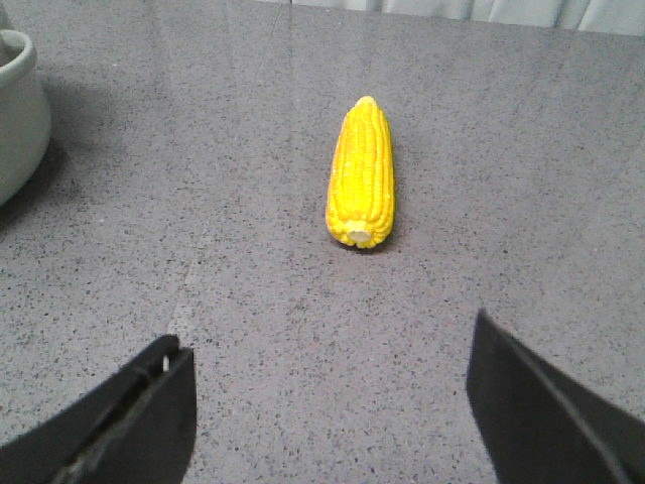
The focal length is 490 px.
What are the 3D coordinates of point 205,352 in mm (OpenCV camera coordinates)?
(-73, 78, 318)

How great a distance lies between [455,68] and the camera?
0.587m

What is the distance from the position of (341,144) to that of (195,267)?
0.156 meters

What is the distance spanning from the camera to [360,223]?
1.172ft

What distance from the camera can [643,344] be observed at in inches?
13.36

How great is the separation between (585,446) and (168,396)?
0.241ft

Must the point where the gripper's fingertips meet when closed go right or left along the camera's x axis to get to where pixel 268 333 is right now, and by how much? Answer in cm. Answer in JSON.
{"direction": "left", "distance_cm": 3.7}

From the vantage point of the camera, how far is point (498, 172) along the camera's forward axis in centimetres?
45.7

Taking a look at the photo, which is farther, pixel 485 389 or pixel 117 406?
pixel 485 389

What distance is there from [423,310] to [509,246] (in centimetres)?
9.9

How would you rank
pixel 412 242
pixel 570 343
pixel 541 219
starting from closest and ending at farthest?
pixel 570 343
pixel 412 242
pixel 541 219

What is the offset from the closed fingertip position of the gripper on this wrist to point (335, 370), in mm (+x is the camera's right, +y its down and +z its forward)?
(7, 57, 197)

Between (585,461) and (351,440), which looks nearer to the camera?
(585,461)

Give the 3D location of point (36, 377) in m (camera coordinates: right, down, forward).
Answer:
(-0.170, 0.088, 0.301)

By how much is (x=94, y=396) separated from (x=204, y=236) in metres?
0.304

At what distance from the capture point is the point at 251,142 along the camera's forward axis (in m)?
0.469

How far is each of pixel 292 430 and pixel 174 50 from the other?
45.9cm

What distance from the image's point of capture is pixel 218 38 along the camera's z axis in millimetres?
604

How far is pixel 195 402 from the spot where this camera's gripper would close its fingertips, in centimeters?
3.3

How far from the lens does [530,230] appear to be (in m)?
0.408

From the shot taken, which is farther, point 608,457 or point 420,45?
point 420,45

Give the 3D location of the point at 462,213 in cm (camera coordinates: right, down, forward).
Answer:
(12.0, -1.4, 41.8)

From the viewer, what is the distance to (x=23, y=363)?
307 mm

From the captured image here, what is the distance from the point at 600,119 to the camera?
527 millimetres

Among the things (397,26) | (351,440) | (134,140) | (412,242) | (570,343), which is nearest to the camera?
(351,440)

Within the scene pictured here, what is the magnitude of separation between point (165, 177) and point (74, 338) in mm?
159

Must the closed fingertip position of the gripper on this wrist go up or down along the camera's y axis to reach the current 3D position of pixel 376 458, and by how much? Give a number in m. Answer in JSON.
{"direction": "down", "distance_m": 0.096}
